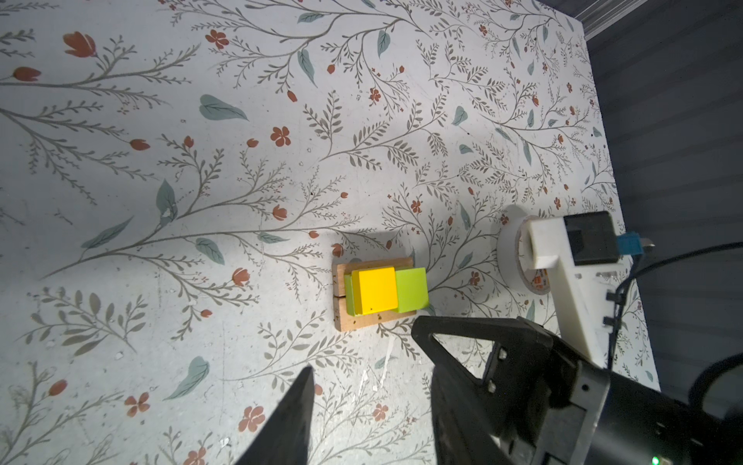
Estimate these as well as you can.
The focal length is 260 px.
The approach depth from the fingertips to the lime-green cube at (x=410, y=290) is about 4.1 inches.
To reach the lime-green cube at (x=410, y=290), the hand has to go right.
In the gripper's forward direction, the gap from the tips to the yellow cube at (x=377, y=291) measures 3.7 inches.
